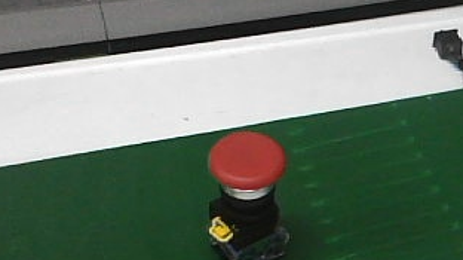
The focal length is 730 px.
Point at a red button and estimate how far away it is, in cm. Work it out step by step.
Pixel: (245, 161)
Endpoints: (209, 160), (285, 160)
Size in pixels = 285 - 209 = 76 px
True size ≈ 3.5 cm
Depth = focal length · true size / size in pixels = 730 · 3.5 / 76 = 33.6 cm
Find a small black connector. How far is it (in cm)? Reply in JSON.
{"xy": [447, 42], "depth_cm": 62.4}
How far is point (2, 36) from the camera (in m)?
0.595
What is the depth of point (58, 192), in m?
0.436
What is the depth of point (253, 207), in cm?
35.4
